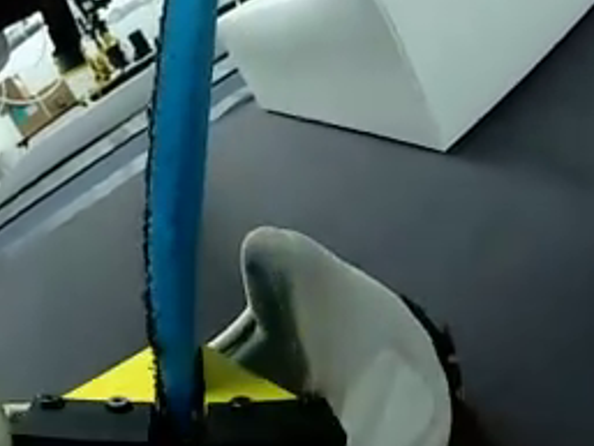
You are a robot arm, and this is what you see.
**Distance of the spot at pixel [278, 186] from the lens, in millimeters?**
449

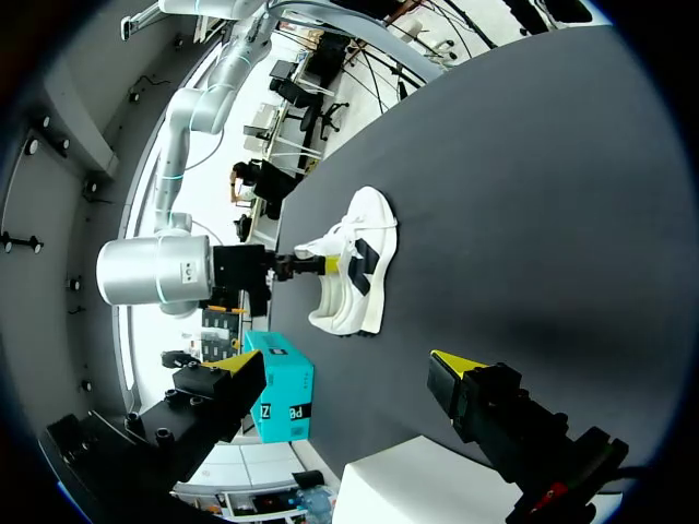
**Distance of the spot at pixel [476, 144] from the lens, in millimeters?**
276

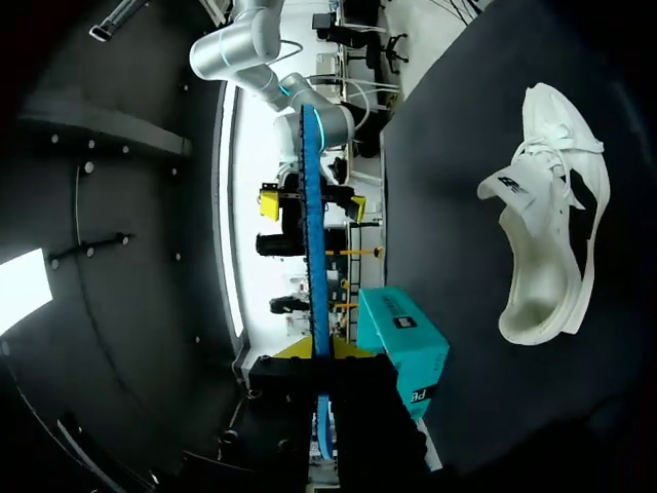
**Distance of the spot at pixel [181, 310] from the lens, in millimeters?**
2748

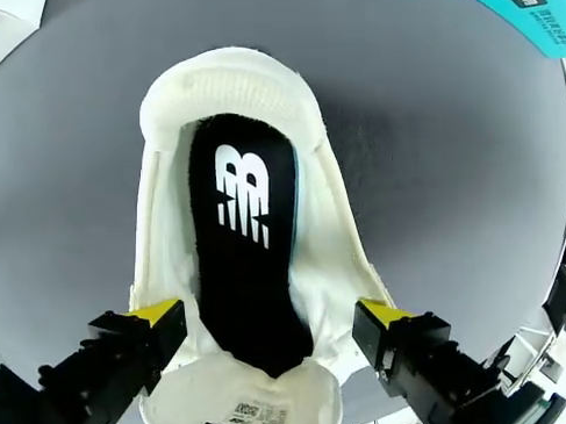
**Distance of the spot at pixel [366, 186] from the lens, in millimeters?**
181

